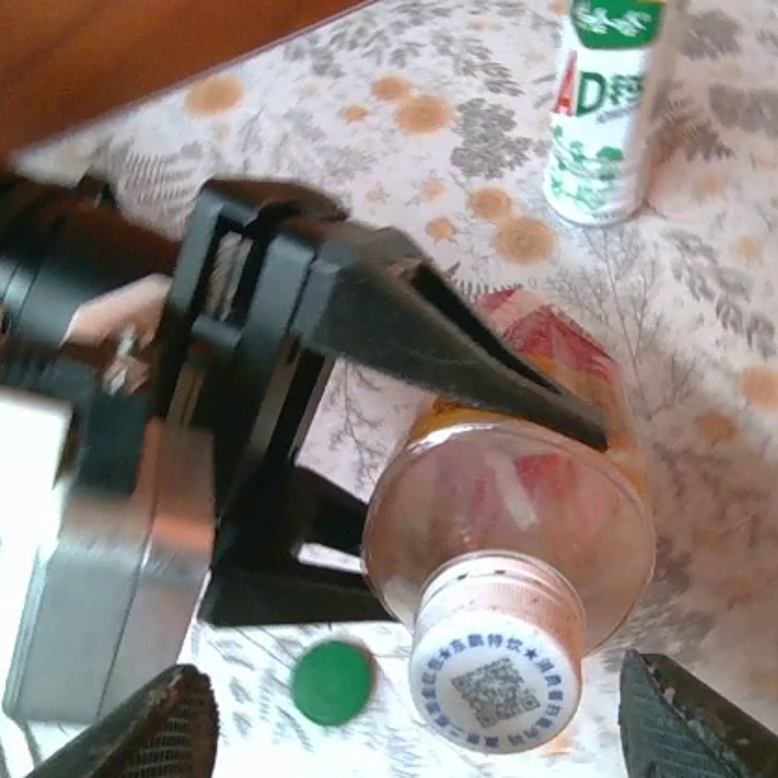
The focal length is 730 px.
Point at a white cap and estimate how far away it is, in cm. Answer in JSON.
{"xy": [500, 621], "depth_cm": 11.5}
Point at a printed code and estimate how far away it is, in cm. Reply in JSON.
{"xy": [496, 695], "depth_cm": 12.0}
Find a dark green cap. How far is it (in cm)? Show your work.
Pixel: (331, 676)
Edge pixels: (332, 641), (332, 725)
Size in pixels = 725 - 641 = 84 px
Real size ≈ 4.0 cm
Distance = focal length · real size / size in pixels = 730 · 4.0 / 84 = 34.8 cm
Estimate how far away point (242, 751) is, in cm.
34.8
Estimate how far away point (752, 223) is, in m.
0.47
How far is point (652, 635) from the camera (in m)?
0.35
